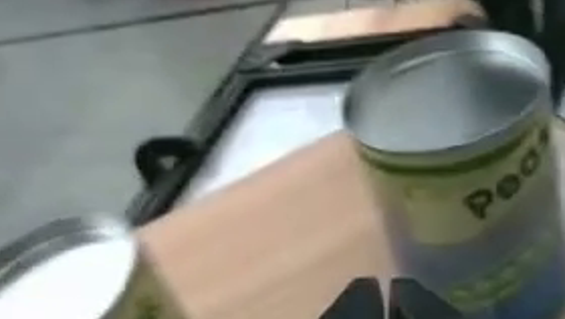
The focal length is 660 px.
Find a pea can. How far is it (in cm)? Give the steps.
Position in the image: (459, 176)
Opposite edges: (376, 199), (557, 180)
Apparent size = √((557 − 376)² + (199 − 180)²) = 182 px
True size ≈ 6.1 cm
Depth = focal length × true size ÷ apparent size = 660 × 6.1 ÷ 182 = 22.1 cm
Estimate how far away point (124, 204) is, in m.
2.31
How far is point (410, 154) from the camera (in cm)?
20.3
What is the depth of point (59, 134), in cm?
288.4
